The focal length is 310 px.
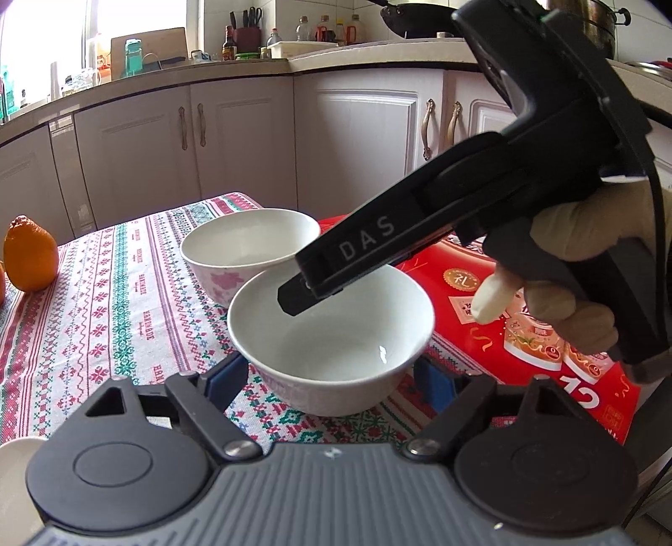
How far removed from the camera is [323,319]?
19.5 centimetres

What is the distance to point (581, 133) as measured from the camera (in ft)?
0.22

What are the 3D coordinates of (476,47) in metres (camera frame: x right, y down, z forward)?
(0.061, -0.099, 0.093)

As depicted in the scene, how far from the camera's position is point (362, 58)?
0.63 meters

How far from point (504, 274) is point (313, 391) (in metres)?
0.10

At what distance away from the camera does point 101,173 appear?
72.0cm

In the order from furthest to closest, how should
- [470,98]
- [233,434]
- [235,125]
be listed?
[235,125] → [470,98] → [233,434]

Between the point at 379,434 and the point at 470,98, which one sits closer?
the point at 379,434

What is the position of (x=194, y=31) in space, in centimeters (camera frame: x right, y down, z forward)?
(-66.1, -119.7, 101.8)

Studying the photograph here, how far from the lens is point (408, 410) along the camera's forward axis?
166mm

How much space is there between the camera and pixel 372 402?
13.5cm

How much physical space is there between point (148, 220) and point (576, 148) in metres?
0.49

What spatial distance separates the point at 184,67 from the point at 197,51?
1.758ft

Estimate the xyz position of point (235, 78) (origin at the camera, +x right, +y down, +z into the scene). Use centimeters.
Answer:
(-31.7, -66.5, 83.0)

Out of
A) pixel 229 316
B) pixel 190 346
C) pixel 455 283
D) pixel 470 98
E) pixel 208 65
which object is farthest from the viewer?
pixel 208 65

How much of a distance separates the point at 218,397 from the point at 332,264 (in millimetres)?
66

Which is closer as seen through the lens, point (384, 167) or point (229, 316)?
point (229, 316)

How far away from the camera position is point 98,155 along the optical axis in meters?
0.68

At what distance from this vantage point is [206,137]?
0.88 metres

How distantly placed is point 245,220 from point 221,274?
0.10 m

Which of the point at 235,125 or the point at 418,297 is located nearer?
the point at 418,297

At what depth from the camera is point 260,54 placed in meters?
1.06

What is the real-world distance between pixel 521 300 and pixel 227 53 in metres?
1.46
